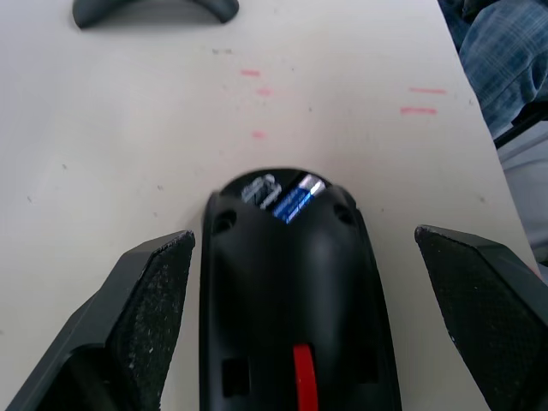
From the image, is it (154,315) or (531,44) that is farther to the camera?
(531,44)

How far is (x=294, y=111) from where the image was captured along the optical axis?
18.1 cm

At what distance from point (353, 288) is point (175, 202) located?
3.26 inches

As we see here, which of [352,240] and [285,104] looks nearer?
[352,240]

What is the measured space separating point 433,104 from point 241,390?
7.02 inches

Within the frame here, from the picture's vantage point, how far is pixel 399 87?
0.646 ft

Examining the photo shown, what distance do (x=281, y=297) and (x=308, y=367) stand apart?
2.1cm

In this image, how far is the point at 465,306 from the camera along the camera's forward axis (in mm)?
78

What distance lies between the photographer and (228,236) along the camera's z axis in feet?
0.378

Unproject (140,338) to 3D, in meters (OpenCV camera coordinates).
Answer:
(-0.025, 0.025, 0.063)

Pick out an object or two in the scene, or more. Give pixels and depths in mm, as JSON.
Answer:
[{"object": "blue battery", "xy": [295, 199], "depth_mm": 124}]

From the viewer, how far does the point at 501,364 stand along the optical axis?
66 millimetres

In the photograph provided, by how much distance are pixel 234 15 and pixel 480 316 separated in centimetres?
23.7

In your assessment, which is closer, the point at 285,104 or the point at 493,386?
the point at 493,386

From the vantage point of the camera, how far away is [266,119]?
0.177m

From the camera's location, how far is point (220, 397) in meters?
0.085

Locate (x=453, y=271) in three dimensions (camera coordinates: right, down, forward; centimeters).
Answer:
(4.5, 1.6, 8.3)

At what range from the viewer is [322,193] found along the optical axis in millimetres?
128
